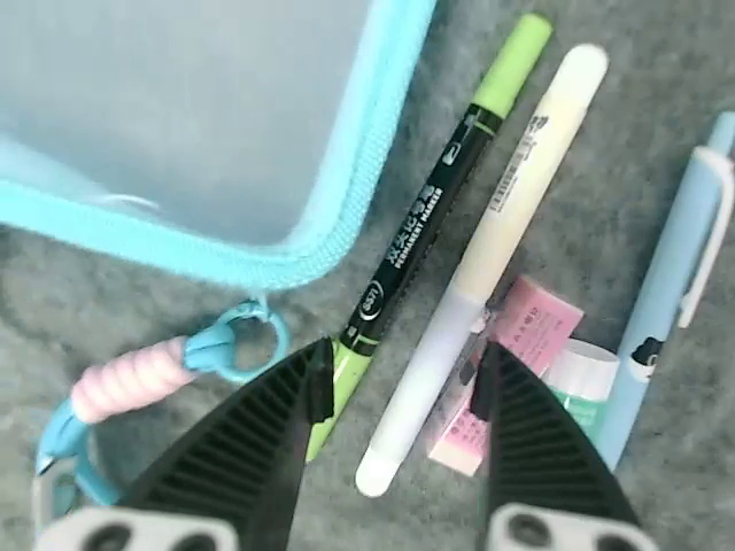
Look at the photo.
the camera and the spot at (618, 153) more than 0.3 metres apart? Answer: no
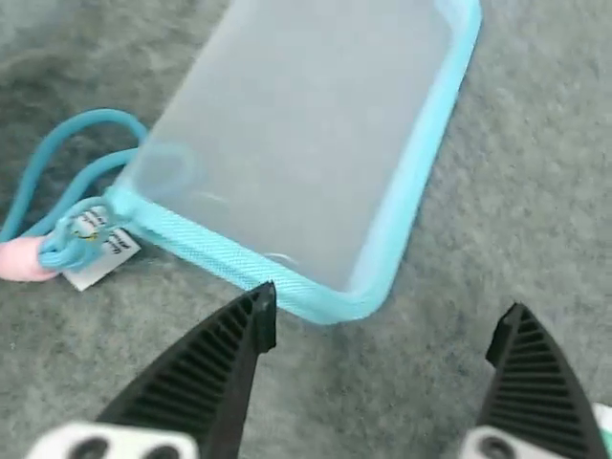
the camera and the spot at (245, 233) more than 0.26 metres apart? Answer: no
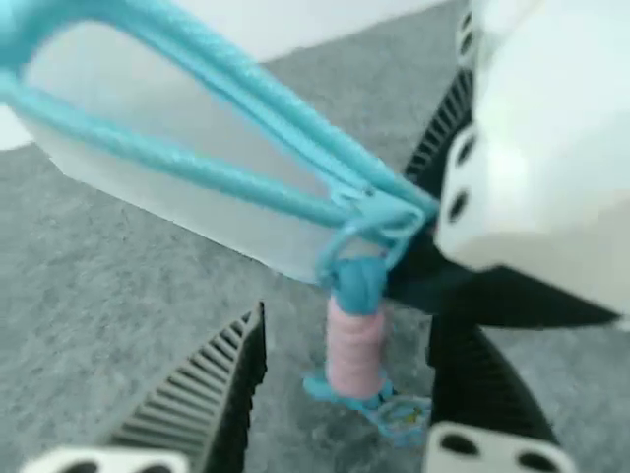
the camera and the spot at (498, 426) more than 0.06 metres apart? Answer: yes
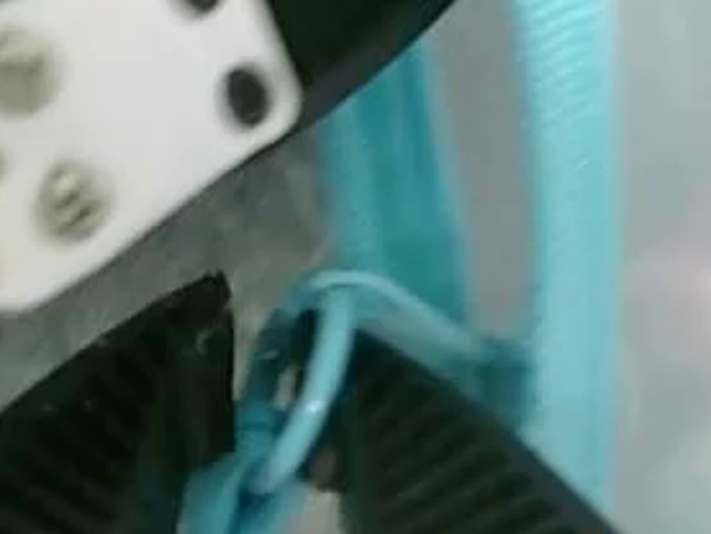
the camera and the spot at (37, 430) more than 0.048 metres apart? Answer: yes
